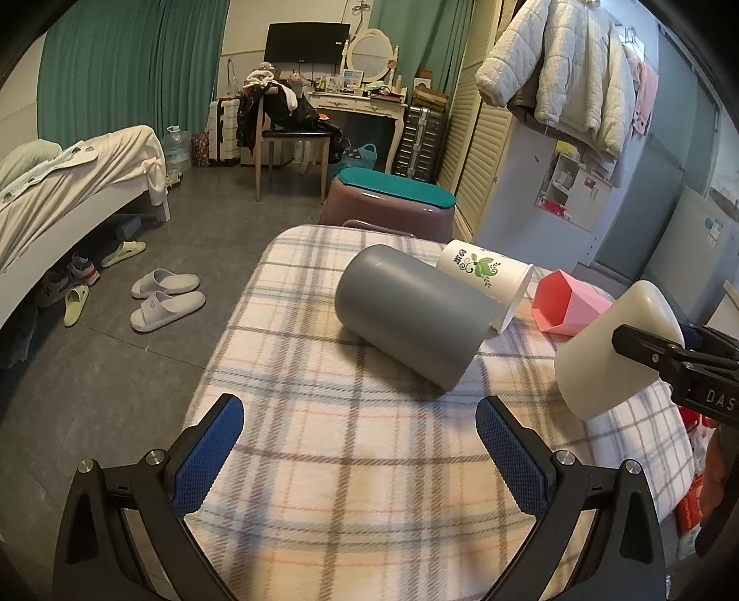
> Is it point 493,439 or point 505,227 that's farther from the camera?
[A] point 505,227
[B] point 493,439
[A]
> Need to know the nearer one: point 298,150 or point 386,179.
[A] point 386,179
[B] point 298,150
[A]
> How far is point 528,470 from where the picture was taken?
[A] 100 mm
[B] 63 mm
[B]
> how far point 505,227 from point 309,467
[A] 791 mm
[B] 498 mm
[C] 1999 mm
[D] 1258 mm
[D]
> Find the distance between point 323,145 and the camera.
[A] 1388 mm
[B] 616 mm
[C] 924 mm
[A]
> Estimate how far from the lens point 309,467 is.
[A] 274 mm
[B] 141 mm
[B]
> What's the distance between point 528,470 and point 493,439 (mm)?
26 mm
